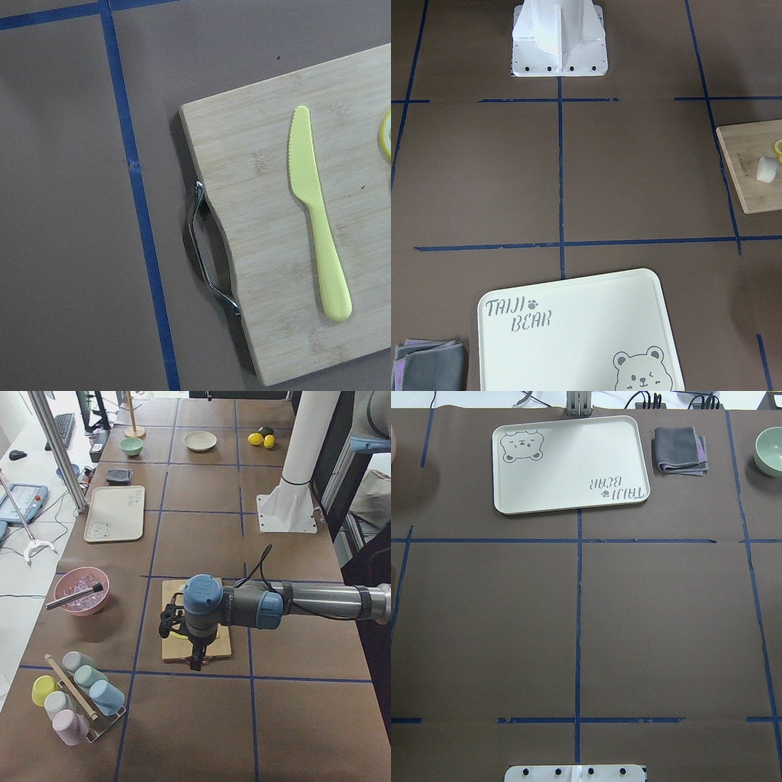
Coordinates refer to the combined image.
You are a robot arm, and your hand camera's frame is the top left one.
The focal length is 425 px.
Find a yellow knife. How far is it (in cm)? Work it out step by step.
Pixel: (319, 212)
Opposite edges: (292, 116), (338, 321)
Size in pixels = sqrt((338 - 292)**2 + (321 - 116)**2) = 210 px
True size ~ 17.0 cm
Distance from the camera = focal length * true size / size in pixels = 425 * 17.0 / 210 = 34.4 cm
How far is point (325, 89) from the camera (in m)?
0.349
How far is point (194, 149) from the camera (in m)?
0.344
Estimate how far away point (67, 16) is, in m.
0.355
